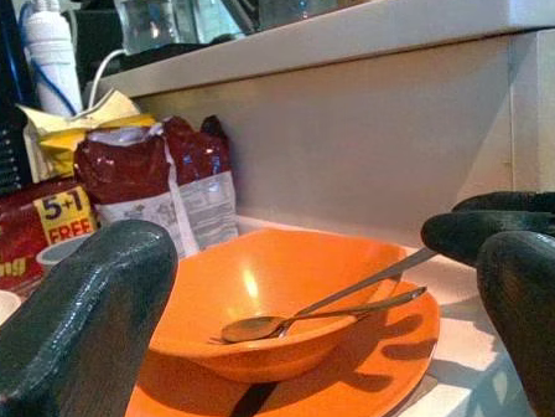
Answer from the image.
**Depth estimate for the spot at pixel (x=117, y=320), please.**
75 mm

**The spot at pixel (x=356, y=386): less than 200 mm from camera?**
no

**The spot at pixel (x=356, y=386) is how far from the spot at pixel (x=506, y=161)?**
184 mm

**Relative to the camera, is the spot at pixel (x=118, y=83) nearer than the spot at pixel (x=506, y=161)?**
no

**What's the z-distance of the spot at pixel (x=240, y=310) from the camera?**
399 mm

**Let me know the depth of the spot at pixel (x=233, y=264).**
425 mm

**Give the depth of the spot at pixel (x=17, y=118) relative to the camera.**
640 mm

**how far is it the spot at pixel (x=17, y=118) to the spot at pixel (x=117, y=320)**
655 mm

